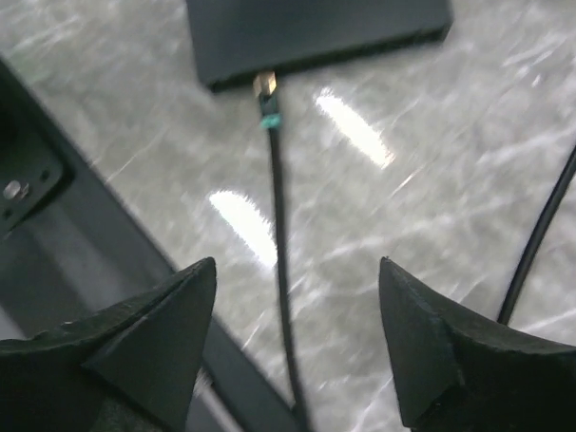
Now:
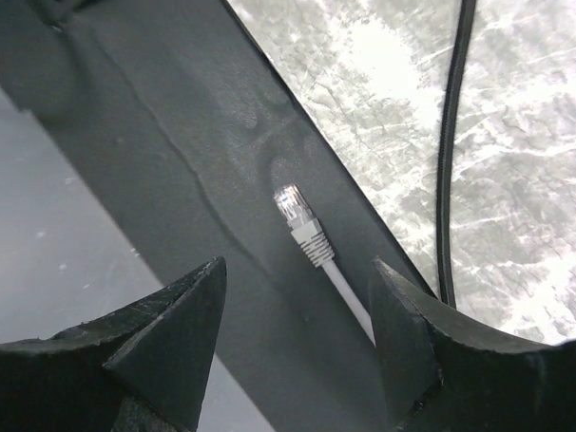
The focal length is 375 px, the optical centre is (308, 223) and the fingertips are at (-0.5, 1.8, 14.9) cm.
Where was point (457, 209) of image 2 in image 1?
[300, 340]
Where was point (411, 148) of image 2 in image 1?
[259, 297]
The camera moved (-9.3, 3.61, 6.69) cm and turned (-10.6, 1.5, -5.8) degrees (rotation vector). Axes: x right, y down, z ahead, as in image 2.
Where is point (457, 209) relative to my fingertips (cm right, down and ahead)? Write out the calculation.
Match in image 1: (300, 340)
Lens distortion: small
Corrected for the turn = (300, 340) rotated by (10.6, -1.5, 5.8) degrees = (283, 266)
Disparity in x = 283 - 457 = -174 px
Pixels from centre = 283 - 308 = -25 px
Depth = (focal length * move right - pixels from centre * move ahead) / disparity = (375 * (-9.3) - (-25) * 6.69) / (-174) = (-3487.5 - (-167.25)) / (-174) = -3320.25 / (-174) = 19.1 cm
Right of the camera = (x - centre x) * depth / focal length = (457 - 308) * 19.1 / 375 = 7.6 cm
Down from the camera = (y - centre y) * depth / focal length = (209 - 223) * 19.1 / 375 = -0.7 cm
From the fingertips = (right, down, depth) - fingertips = (7.6, -0.7, 19.1) - (-0.5, 1.8, 14.9) = (8.1, -2.5, 4.2) cm
Between the fingers? no
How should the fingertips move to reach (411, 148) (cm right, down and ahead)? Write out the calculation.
Match in image 1: (259, 297)
Lens distortion: small
Corrected for the turn = (259, 297) rotated by (10.6, -1.5, 5.8) degrees = (246, 221)
Disparity in x = 246 - 411 = -165 px
Pixels from centre = 246 - 308 = -62 px
Depth = (focal length * move right - pixels from centre * move ahead) / disparity = (375 * (-9.3) - (-62) * 6.69) / (-165) = (-3487.5 - (-414.78)) / (-165) = -3072.72 / (-165) = 18.6 cm
Right of the camera = (x - centre x) * depth / focal length = (411 - 308) * 18.6 / 375 = 5.1 cm
Down from the camera = (y - centre y) * depth / focal length = (148 - 223) * 18.6 / 375 = -3.7 cm
From the fingertips = (right, down, depth) - fingertips = (5.1, -3.7, 18.6) - (-0.5, 1.8, 14.9) = (5.6, -5.5, 3.7) cm
Between the fingers? no
